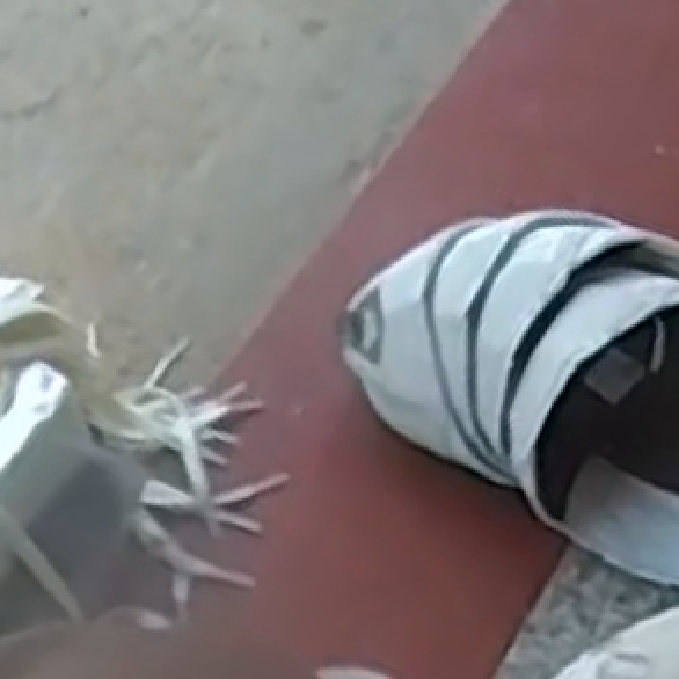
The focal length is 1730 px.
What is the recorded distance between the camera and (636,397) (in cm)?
95.0

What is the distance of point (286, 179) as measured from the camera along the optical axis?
107.1cm

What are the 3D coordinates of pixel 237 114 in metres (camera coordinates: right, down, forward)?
(-0.066, -0.145, 1.108)

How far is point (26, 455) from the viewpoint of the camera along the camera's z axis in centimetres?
79.1

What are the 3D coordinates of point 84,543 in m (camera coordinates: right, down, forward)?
(-0.123, 0.098, 0.849)

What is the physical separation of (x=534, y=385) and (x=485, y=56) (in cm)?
31.5

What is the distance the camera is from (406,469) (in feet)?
3.167

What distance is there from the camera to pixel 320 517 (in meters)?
0.963

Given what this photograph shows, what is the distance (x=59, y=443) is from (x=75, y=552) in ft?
0.221

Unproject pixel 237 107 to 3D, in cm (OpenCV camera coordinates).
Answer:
(-6.6, -15.0, 111.2)

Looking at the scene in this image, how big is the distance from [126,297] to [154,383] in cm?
6.2

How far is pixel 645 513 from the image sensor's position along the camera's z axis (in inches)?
37.63

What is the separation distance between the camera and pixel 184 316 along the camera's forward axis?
1027mm

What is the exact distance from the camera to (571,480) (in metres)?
0.942

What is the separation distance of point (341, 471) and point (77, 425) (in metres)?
0.199

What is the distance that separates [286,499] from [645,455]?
0.198 m

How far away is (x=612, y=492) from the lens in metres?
0.954
